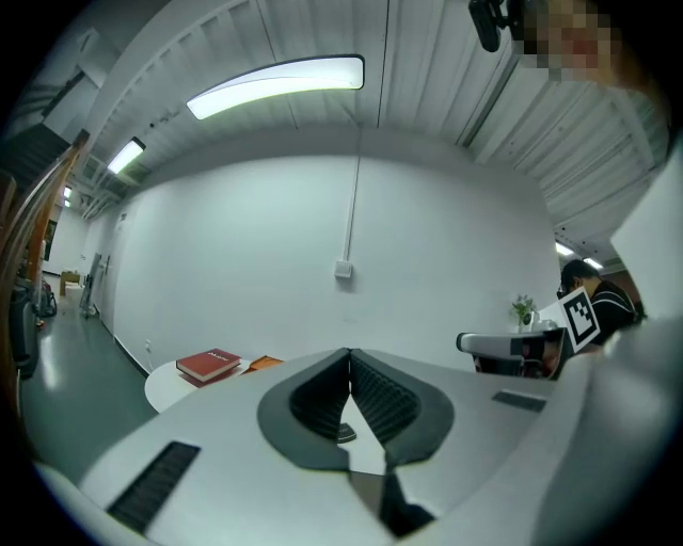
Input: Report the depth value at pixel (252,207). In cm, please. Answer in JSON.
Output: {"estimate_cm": 100.7}
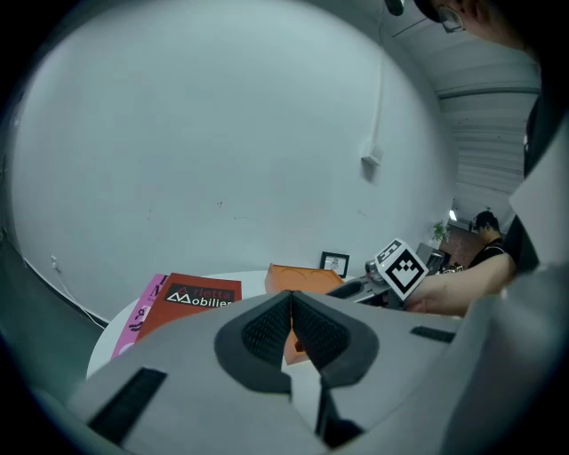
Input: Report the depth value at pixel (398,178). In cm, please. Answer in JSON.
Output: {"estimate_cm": 60.1}
